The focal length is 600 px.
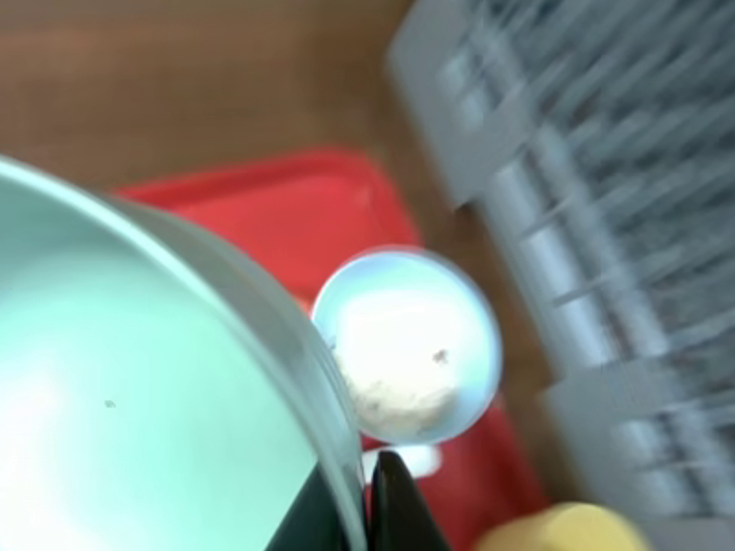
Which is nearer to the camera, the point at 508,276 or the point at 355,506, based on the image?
the point at 355,506

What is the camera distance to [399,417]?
1.210 feet

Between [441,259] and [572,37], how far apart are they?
0.877 feet

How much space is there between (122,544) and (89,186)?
31.8 centimetres

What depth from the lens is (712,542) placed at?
34.0 centimetres

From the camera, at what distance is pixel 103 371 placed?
0.111m

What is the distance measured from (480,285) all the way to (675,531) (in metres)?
0.201

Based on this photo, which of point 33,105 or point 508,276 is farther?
point 508,276

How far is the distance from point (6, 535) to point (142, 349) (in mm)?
47

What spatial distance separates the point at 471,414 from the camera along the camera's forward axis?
0.362 meters

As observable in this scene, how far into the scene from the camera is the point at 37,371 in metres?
0.111

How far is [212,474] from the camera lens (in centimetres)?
11.3

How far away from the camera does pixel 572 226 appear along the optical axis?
1.277 ft

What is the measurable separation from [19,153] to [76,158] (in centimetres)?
3.4

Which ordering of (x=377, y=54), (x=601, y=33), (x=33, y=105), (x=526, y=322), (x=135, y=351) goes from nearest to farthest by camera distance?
1. (x=135, y=351)
2. (x=33, y=105)
3. (x=526, y=322)
4. (x=377, y=54)
5. (x=601, y=33)

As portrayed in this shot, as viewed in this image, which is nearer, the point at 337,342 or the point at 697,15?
the point at 337,342

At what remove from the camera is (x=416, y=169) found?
0.473 metres

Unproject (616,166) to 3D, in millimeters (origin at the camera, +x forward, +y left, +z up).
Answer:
(515, -216, 95)

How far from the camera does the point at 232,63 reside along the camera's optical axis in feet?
1.503

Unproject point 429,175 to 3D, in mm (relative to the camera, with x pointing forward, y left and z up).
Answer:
(476, -49, 80)

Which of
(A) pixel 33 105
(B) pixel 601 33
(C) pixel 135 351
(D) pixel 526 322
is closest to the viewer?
(C) pixel 135 351

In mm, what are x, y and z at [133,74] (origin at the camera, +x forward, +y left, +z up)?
(427, 169, 145)
